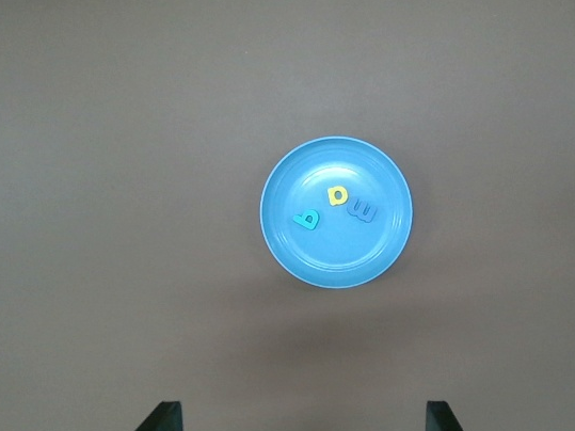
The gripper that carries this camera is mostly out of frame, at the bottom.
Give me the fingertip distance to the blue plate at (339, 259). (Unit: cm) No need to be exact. 40
